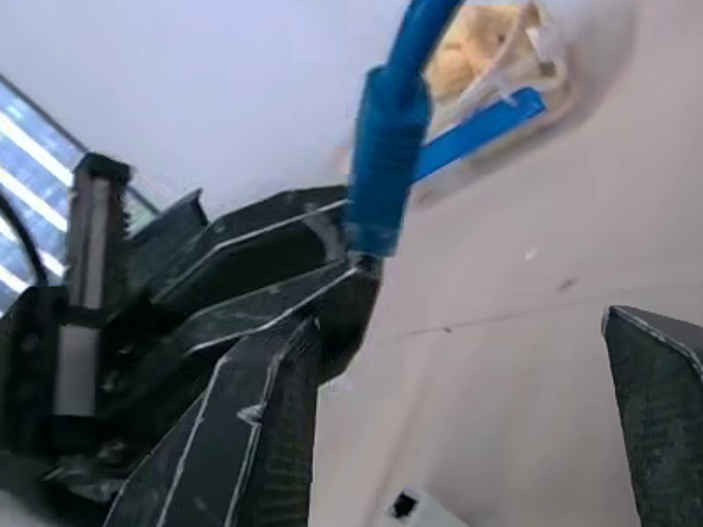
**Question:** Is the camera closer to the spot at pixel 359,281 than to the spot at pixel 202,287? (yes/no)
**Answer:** yes

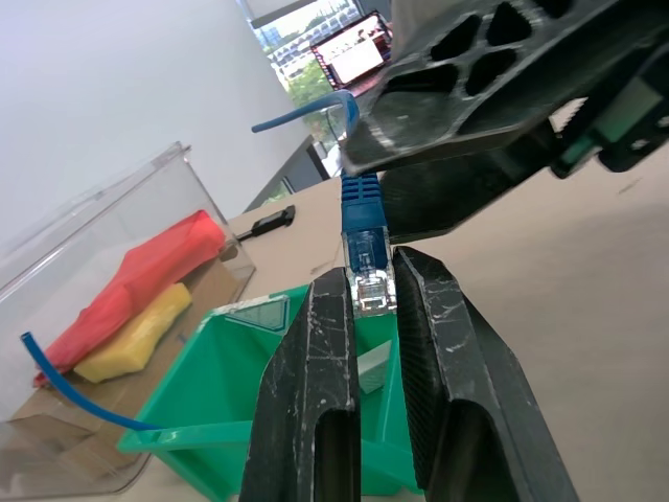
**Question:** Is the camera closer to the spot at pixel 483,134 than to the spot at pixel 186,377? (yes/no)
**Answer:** yes

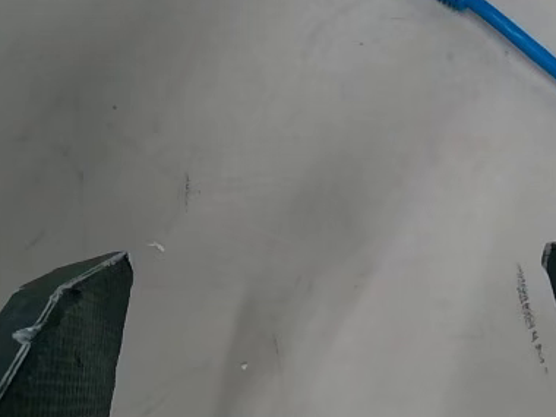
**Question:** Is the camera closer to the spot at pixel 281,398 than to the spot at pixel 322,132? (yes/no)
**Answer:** yes

